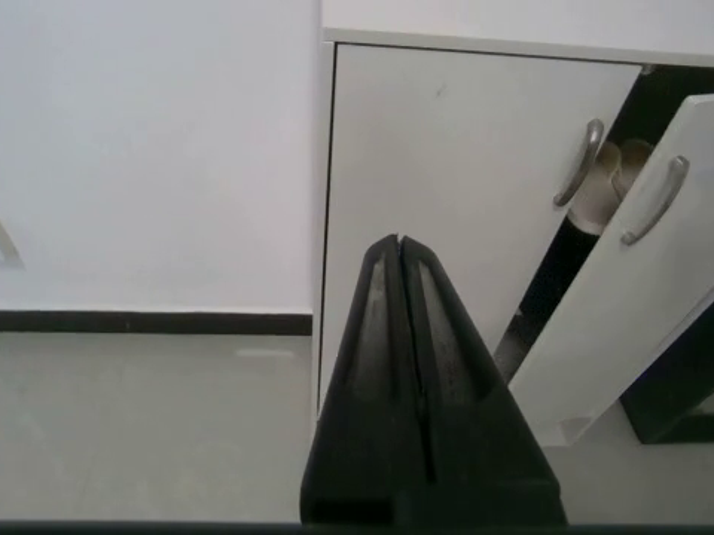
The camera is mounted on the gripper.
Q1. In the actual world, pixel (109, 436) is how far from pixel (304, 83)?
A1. 794 mm

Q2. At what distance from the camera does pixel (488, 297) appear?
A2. 642 mm

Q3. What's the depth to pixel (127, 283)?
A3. 1024 mm

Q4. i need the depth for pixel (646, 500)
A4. 1007 mm

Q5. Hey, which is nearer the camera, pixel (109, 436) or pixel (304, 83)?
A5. pixel (304, 83)

